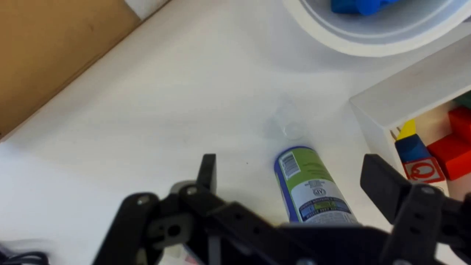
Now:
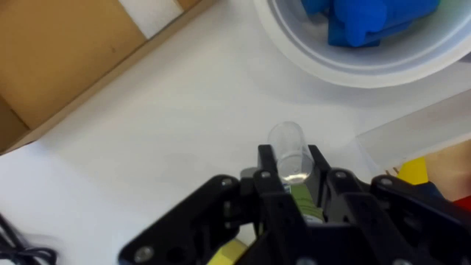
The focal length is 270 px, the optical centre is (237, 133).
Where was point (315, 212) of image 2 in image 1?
[324, 175]
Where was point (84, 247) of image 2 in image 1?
[79, 243]
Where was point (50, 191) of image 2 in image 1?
[30, 194]
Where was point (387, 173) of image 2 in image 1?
[391, 132]
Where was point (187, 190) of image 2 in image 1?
[189, 170]
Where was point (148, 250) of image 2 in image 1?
on the gripper
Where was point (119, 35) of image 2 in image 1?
[98, 11]
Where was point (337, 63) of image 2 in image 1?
[351, 33]
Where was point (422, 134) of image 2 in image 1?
[416, 94]
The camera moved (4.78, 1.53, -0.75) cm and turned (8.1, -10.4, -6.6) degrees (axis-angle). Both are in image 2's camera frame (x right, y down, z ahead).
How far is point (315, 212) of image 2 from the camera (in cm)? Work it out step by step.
Same point in image 1: (324, 175)
Lens distortion: small
Corrected for the turn = (324, 175) rotated by (-8.1, 10.4, 6.6) degrees = (378, 235)
Disparity in x = 378 - 315 = 63 px
Pixels from centre = 378 - 237 = 141 px
Depth = (focal length * move right - pixels from centre * move ahead) / disparity = (270 * 4.78 - 141 * (-0.75)) / 63 = (1290.6 - (-105.75)) / 63 = 1396.35 / 63 = 22.2 cm
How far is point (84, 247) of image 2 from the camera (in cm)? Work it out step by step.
Same point in image 1: (79, 243)
Lens distortion: small
Corrected for the turn = (79, 243) rotated by (-8.1, 10.4, 6.6) degrees = (119, 262)
Disparity in x = 119 - 84 = 35 px
Pixels from centre = 119 - 237 = -118 px
Depth = (focal length * move right - pixels from centre * move ahead) / disparity = (270 * 4.78 - (-118) * (-0.75)) / 35 = (1290.6 - 88.5) / 35 = 1202.1 / 35 = 34.3 cm
